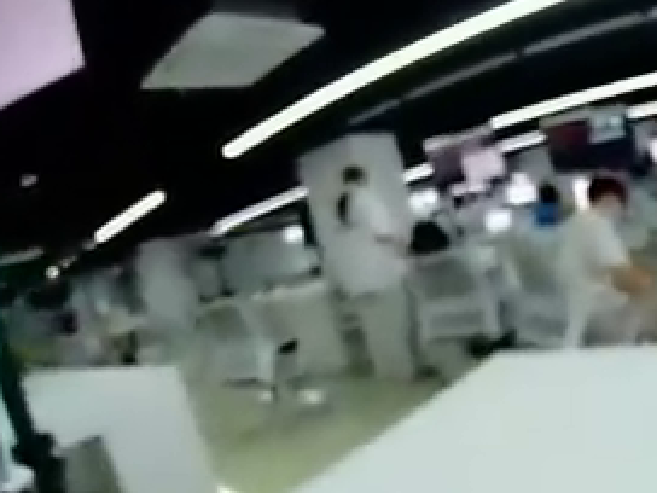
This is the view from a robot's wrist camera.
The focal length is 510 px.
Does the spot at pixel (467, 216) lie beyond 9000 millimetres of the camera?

no

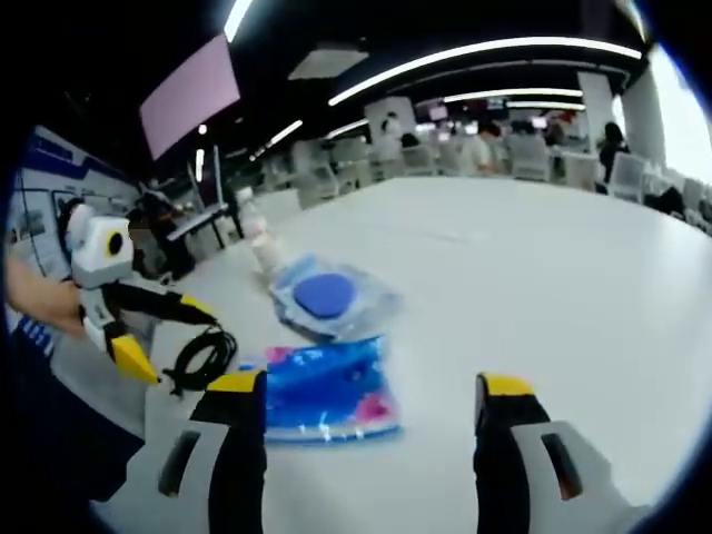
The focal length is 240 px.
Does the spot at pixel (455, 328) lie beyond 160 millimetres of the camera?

yes

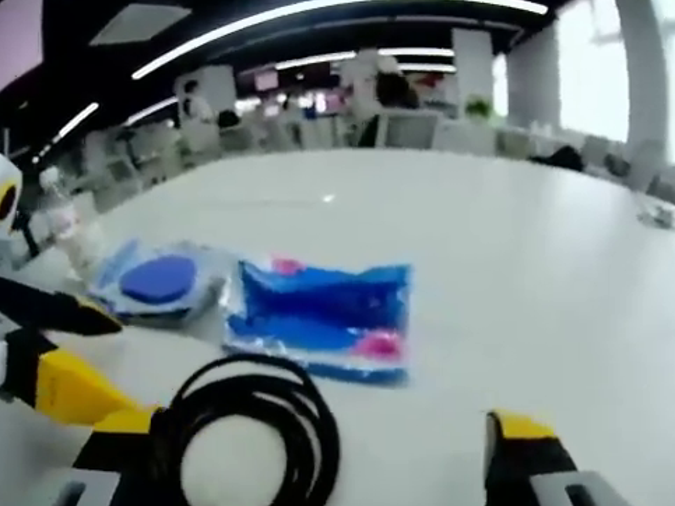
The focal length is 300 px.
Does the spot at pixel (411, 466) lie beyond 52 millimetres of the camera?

yes

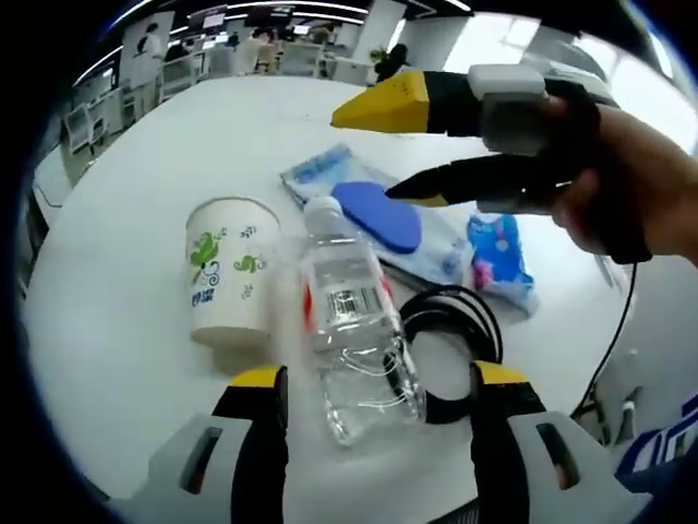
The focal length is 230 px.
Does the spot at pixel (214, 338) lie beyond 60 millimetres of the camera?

yes

